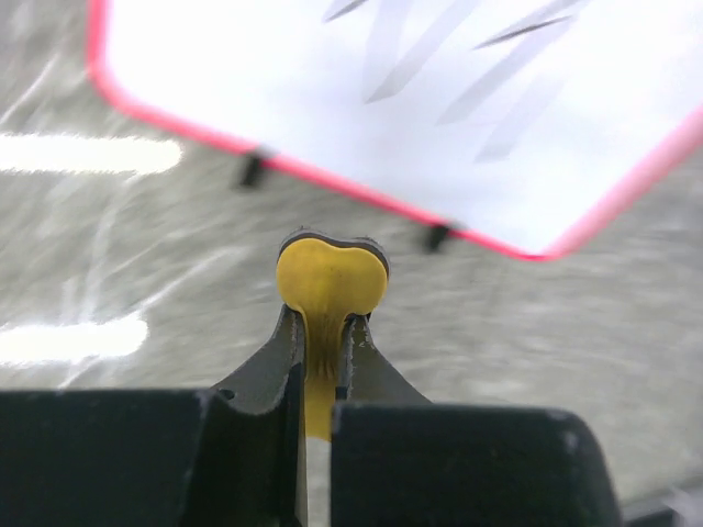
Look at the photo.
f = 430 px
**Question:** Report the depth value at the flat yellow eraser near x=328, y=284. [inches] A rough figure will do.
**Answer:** Looks like 5 in.

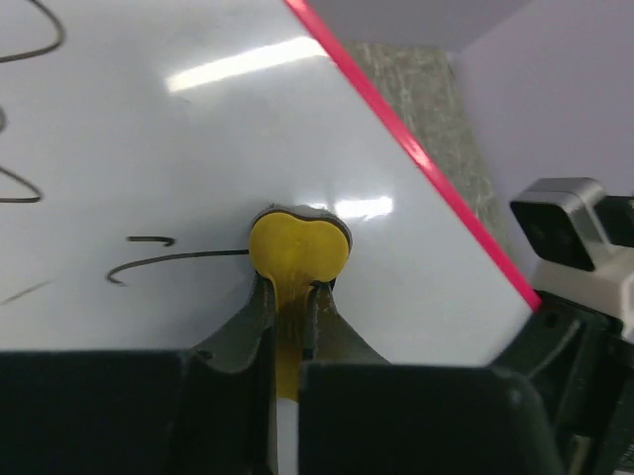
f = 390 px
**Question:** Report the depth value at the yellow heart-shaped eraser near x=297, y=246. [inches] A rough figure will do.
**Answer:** Looks like 5 in.

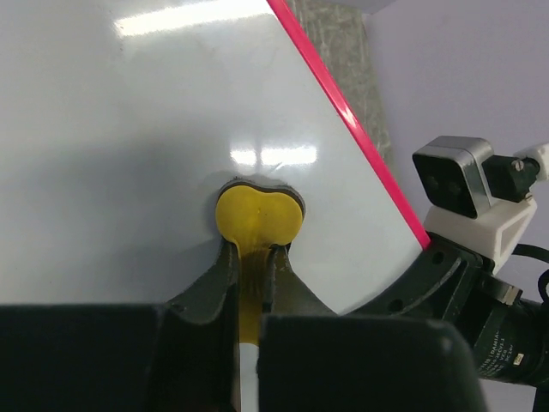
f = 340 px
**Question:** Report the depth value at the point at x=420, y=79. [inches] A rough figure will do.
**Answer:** Looks like 22 in.

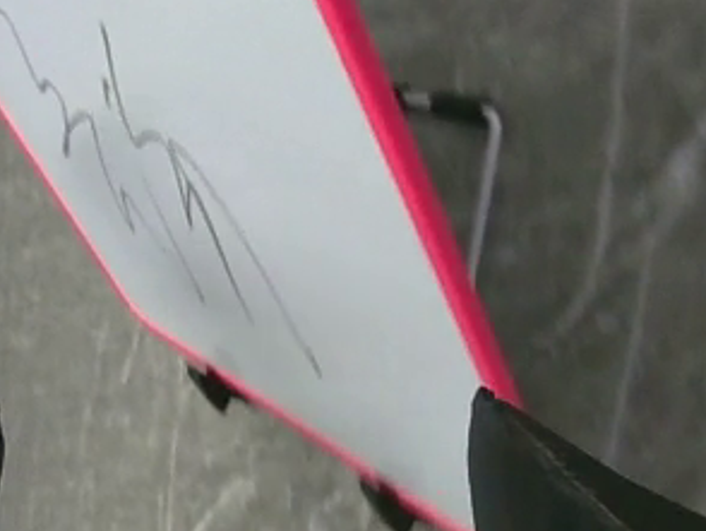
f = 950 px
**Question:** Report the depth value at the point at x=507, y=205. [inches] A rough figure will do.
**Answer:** Looks like 14 in.

